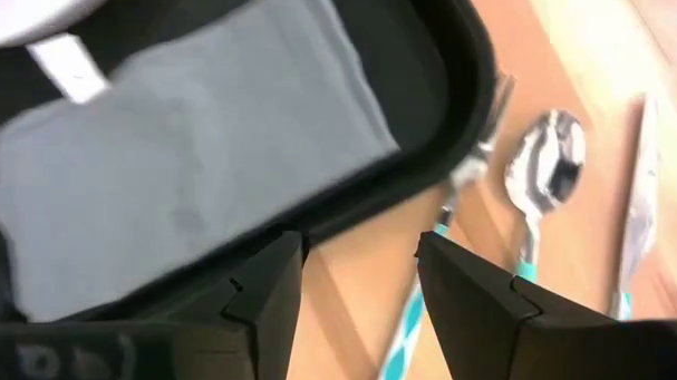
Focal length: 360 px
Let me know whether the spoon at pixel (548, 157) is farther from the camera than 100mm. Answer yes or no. yes
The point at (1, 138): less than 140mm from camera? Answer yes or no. no
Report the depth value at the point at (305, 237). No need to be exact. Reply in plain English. Roughly 205mm.
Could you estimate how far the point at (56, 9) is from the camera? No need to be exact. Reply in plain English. The camera is 229mm from the point at (56, 9).
